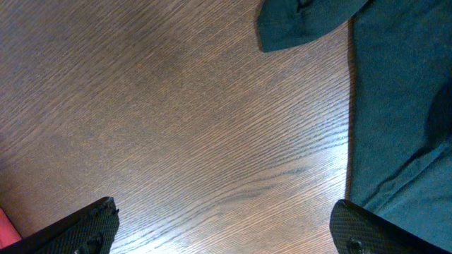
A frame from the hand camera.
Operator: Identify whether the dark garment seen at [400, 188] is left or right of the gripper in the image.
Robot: Should be right.
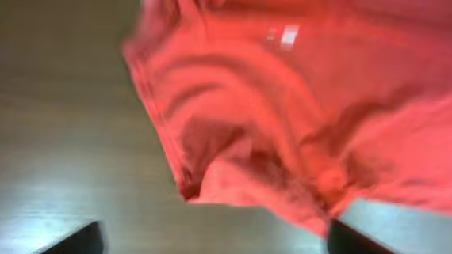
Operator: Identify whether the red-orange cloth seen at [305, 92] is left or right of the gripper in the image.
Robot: Should be right.
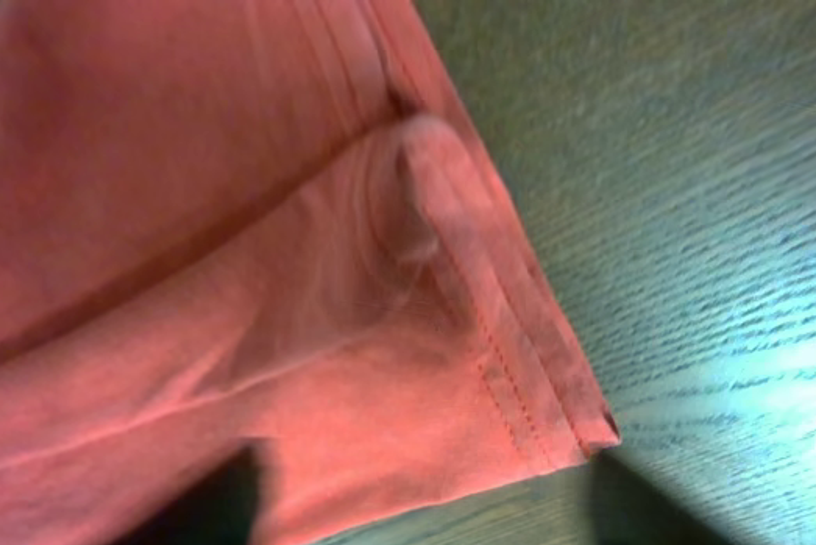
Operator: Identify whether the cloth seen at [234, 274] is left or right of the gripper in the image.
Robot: Should be left.
